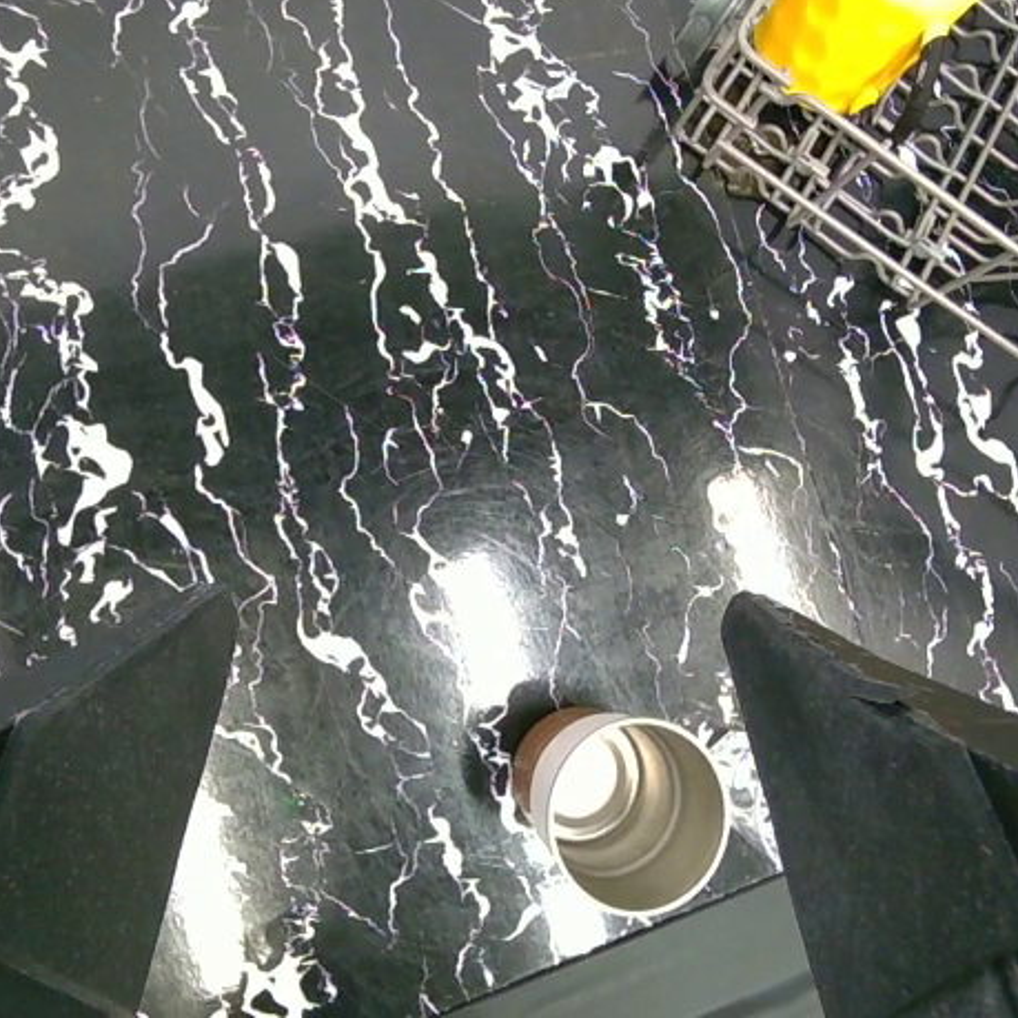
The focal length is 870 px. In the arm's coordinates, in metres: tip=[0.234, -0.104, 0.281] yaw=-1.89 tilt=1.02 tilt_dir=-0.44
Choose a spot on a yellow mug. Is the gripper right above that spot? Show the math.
Yellow mug: at (850, 21)
Where the gripper would land: (365, 614)
Error right in the image ≈ 0.223 m
Error up in the image ≈ 0.296 m
Image right, in the arm's axes = (cos(yaw), sin(yaw)) = (cos(-1.89), sin(-1.89)) = (-0.314, -0.949)
Image up, in the arm's axes = (-sin(yaw), cos(yaw)) = (0.949, -0.314)
Move = error right · image right + error up · image up = 0.223 · (-0.314, -0.949) + 0.296 · (0.949, -0.314) = (0.211, -0.305) m
Goal = tip + move = (0.234, -0.104) + (0.211, -0.305) = (0.445, -0.409) m
Distance to move = √(0.211² + (-0.305)²) = 0.371 m
Lined up (within 0.02 m)? 0.371 ≥ 0.02, so no
